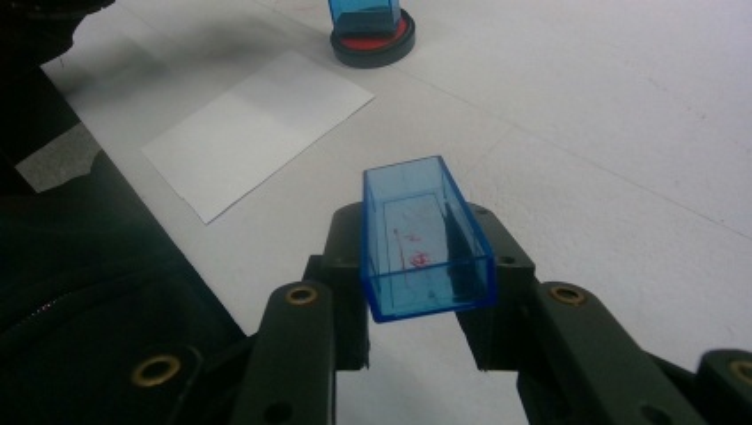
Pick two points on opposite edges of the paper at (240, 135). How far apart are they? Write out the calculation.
Actual size ≈ 14.4 cm
Edges: (174, 186), (327, 71)
Size in pixels = √((327 − 174)² + (186 − 71)²) = 191 px
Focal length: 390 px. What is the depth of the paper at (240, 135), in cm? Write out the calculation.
Distance = focal length × actual size ÷ size in pixels = 390 × 14.4 ÷ 191 = 29.4 cm
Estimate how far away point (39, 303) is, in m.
0.194
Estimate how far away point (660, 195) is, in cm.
20.4
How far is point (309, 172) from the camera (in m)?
0.249
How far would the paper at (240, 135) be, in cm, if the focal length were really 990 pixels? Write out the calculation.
Distance = focal length × actual size ÷ size in pixels = 990 × 14.4 ÷ 191 = 74.6 cm
